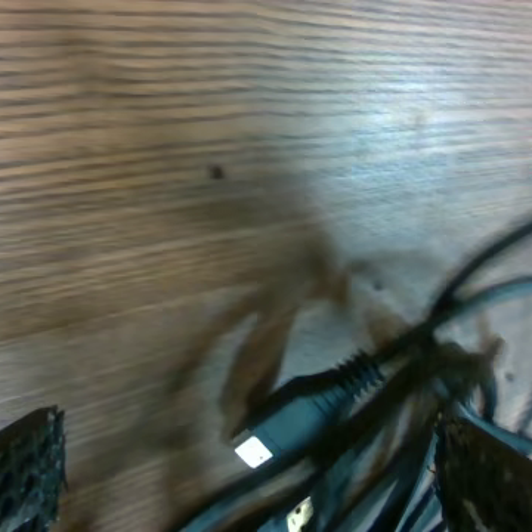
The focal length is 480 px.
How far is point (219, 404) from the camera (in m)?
0.15
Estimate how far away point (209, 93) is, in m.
0.12
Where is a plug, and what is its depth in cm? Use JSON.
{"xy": [314, 399], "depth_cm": 14.2}
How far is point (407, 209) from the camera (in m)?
0.16
